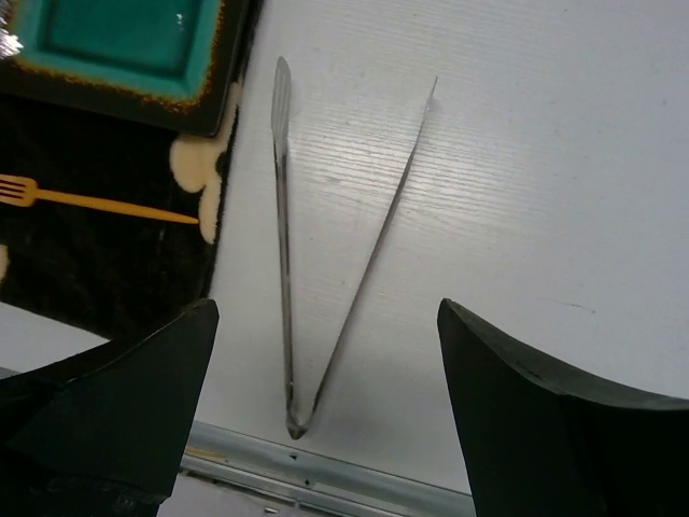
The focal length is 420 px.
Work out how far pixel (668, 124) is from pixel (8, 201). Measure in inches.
about 19.6 inches
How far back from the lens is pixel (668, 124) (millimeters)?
about 300 millimeters
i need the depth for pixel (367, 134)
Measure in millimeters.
about 320 millimeters
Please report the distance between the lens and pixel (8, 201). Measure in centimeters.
about 32.5 centimeters
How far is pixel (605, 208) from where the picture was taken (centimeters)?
about 30.5 centimeters
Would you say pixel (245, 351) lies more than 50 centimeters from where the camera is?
no
